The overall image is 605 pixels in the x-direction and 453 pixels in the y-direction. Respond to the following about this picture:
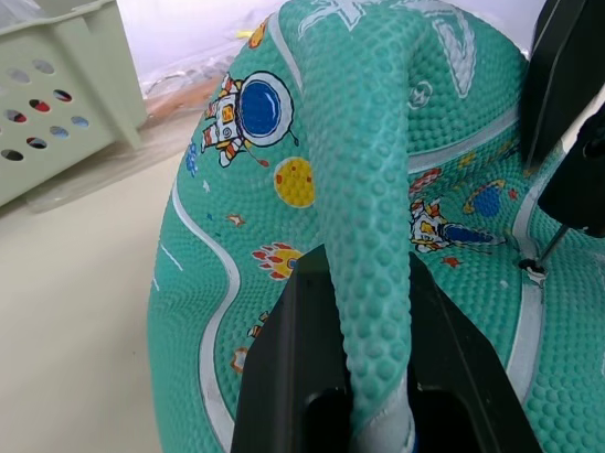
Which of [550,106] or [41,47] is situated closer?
[550,106]

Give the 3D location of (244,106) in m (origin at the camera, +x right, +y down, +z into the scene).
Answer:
(-0.015, -0.031, 0.114)

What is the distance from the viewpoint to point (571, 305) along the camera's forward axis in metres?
0.100

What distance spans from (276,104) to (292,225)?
31mm

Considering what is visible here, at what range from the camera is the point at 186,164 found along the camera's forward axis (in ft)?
0.444

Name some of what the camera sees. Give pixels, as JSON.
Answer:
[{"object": "needle", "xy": [552, 243]}]

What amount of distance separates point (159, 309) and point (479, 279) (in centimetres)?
9.3

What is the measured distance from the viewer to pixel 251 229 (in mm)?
121

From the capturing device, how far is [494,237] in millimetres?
112

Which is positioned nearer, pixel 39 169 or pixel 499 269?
pixel 499 269

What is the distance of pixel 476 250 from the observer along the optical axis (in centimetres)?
10.9

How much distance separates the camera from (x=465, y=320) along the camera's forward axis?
72 millimetres

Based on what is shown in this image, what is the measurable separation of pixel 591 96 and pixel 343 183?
96 millimetres

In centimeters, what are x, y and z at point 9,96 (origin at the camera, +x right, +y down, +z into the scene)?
(-19.2, -8.5, 28.4)

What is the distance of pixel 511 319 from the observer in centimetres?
9.5

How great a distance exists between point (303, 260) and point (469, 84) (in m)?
0.061

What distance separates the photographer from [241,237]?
0.403ft

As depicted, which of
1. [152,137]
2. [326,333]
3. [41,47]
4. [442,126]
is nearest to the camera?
[326,333]
